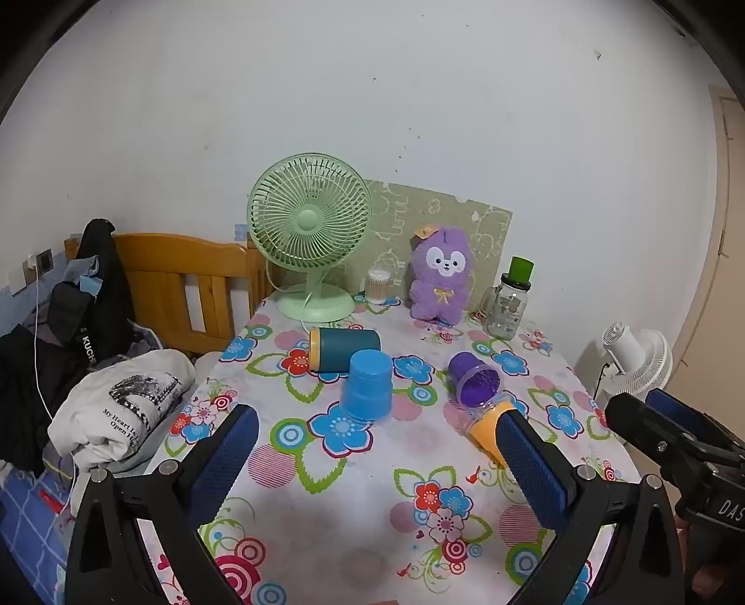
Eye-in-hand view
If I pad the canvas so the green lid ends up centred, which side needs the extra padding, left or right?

right

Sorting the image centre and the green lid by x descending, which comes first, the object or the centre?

the object

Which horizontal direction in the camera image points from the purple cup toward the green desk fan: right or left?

left

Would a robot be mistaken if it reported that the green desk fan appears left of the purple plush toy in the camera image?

no

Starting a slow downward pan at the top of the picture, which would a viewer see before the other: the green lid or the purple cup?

the green lid

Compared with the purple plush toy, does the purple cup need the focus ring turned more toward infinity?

no

